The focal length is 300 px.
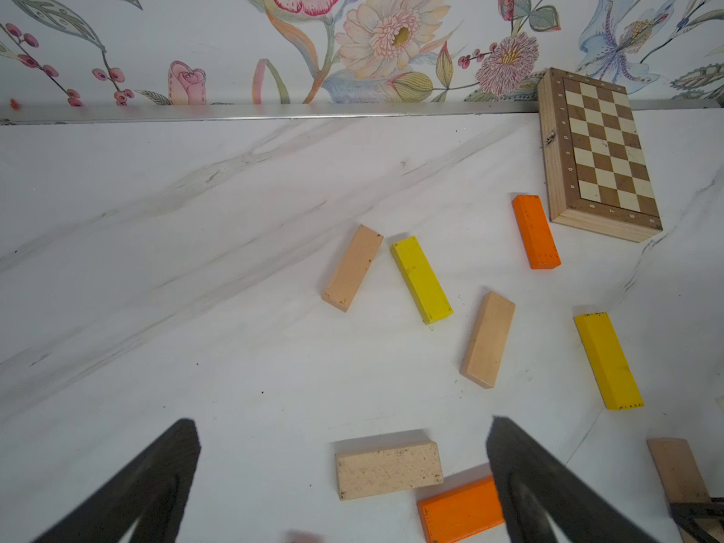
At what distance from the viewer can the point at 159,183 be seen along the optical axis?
329 millimetres

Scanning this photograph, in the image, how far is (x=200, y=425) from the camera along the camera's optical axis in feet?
0.844

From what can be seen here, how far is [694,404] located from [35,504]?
1.993ft

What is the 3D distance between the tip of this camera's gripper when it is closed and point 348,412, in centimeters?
19.9

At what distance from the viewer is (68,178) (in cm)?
31.3

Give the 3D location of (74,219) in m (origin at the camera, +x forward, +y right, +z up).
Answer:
(0.299, -0.299, 0.051)

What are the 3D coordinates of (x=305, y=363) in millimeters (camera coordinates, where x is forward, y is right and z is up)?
(290, -55, -81)

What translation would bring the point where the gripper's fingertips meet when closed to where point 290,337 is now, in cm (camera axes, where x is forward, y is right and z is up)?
(19.9, -6.5, -1.2)

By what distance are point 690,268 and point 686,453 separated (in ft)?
0.705

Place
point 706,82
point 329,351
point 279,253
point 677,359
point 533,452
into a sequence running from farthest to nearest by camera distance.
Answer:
point 706,82, point 677,359, point 279,253, point 329,351, point 533,452

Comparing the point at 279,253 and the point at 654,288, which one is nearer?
the point at 279,253

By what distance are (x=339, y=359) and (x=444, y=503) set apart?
0.452 ft

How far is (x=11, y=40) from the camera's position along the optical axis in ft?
0.975

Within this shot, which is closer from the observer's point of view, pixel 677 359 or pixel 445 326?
pixel 445 326

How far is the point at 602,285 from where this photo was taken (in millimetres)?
377

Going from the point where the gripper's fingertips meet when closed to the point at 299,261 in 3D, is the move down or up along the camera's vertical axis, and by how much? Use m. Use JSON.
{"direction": "up", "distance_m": 0.059}

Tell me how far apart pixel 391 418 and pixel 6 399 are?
12.87 inches

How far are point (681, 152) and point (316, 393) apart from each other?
0.630 metres

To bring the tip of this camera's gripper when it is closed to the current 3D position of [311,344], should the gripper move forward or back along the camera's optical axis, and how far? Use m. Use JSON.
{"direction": "forward", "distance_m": 0.201}

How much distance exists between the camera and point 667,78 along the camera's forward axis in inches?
21.16

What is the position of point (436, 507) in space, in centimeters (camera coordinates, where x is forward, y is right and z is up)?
(25.6, 6.0, -17.9)

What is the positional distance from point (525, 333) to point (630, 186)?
238mm

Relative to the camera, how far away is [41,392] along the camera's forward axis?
0.802 feet

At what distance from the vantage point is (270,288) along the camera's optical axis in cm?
30.9

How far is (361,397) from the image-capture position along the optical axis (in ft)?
0.945

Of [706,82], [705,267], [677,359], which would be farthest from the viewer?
[706,82]

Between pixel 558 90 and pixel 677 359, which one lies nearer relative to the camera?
pixel 677 359
